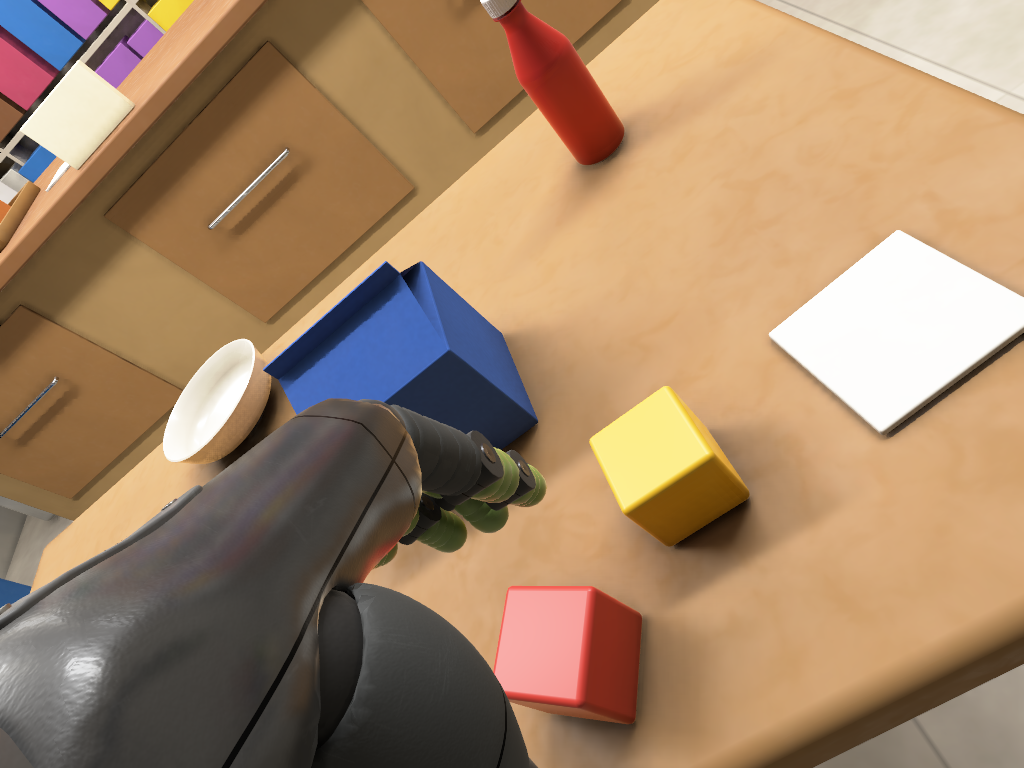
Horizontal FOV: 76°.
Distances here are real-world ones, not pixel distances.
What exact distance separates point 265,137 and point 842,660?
237.1 cm

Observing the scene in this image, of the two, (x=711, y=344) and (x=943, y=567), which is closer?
(x=943, y=567)

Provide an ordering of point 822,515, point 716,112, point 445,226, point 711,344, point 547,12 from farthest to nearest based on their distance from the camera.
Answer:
point 547,12 > point 445,226 > point 716,112 > point 711,344 > point 822,515

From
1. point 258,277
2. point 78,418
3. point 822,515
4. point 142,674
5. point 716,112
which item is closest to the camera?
point 142,674

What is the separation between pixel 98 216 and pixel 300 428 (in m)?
2.627

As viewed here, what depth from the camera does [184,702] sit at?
0.068 meters

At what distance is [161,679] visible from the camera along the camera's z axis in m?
0.068

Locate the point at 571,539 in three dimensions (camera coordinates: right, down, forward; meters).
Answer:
(0.040, 0.105, 0.441)

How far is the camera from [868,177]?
17.45 inches

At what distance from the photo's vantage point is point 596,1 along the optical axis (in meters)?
2.217

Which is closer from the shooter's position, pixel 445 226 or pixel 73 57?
pixel 445 226

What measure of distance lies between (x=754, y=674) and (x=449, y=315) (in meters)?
0.310

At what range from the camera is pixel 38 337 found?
8.148ft

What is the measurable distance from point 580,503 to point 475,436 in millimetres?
283

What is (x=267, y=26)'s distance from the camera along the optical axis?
2.028m

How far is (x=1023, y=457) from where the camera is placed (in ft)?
1.018

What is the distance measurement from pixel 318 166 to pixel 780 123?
2111mm

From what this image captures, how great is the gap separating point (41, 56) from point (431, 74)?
9.160ft

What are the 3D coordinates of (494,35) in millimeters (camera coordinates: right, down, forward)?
(-59, -1181, 2203)

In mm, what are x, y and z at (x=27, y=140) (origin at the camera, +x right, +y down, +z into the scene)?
(-2960, -1488, 3973)

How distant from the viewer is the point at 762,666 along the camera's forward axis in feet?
1.091

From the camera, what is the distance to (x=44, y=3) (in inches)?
135.32
